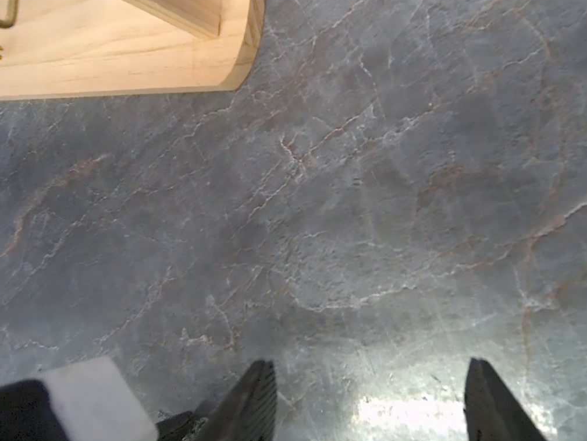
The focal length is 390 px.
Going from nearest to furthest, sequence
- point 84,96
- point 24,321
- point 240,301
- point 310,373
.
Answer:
1. point 310,373
2. point 240,301
3. point 84,96
4. point 24,321

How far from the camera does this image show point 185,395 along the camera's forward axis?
23.6 centimetres

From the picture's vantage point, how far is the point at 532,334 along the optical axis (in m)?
0.140

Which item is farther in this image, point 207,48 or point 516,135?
point 207,48

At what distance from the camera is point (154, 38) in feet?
0.723

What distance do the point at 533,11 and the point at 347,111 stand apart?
8.6 cm

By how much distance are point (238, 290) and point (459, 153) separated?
12.7 cm

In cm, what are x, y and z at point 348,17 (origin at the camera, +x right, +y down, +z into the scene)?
(2.6, -8.8, 17.1)

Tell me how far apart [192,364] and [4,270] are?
18.0 cm

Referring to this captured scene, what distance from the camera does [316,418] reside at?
193 millimetres

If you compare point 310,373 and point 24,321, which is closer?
point 310,373

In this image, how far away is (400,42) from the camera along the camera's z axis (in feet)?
0.520

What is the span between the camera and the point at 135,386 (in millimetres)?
257

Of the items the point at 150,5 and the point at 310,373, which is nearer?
the point at 150,5

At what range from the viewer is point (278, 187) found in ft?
0.646

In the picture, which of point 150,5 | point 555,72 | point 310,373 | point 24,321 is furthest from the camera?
point 24,321

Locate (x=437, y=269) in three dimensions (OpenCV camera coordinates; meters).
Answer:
(0.060, 0.019, 0.157)

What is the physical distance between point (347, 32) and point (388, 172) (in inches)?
2.54

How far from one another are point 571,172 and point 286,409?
16.0 centimetres

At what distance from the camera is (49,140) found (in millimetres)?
295

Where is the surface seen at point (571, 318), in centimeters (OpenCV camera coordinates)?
(10.1, 3.4, 13.2)

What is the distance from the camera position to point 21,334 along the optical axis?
1.038ft

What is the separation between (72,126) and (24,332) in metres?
0.134
